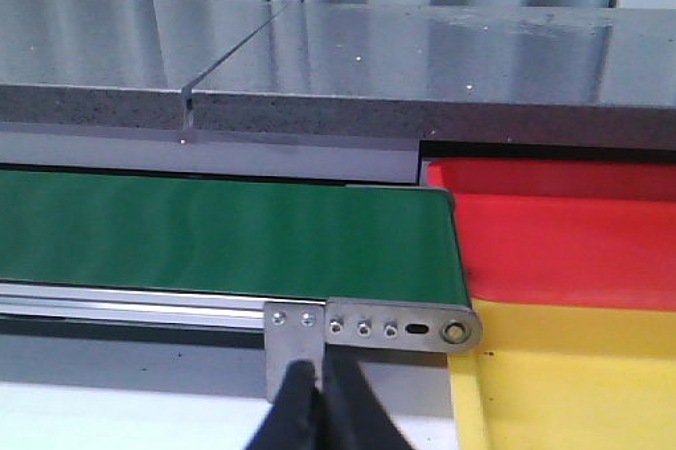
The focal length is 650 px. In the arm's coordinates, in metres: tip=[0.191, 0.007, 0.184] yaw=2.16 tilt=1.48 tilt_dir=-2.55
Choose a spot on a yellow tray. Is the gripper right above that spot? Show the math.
Yellow tray: at (599, 414)
Where the gripper would land: below the picture
Error right in the picture ~ 0.146 m
Error up in the picture ~ 0.191 m
Picture right, in the arm's axes = (cos(yaw), sin(yaw)) = (cos(2.16), sin(2.16)) = (-0.556, 0.831)
Picture up, in the arm's axes = (-sin(yaw), cos(yaw)) = (-0.831, -0.556)
Move = error right * picture right + error up * picture up = 0.146 * (-0.556, 0.831) + 0.191 * (-0.831, -0.556) = (-0.240, 0.015) m
Goal = tip + move = (0.191, 0.007) + (-0.240, 0.015) = (-0.049, 0.022) m
Length of the move = sqrt((-0.240)**2 + 0.015**2) = 0.240 m
Lined up (within 0.02 m)? 0.240 >= 0.02, so no
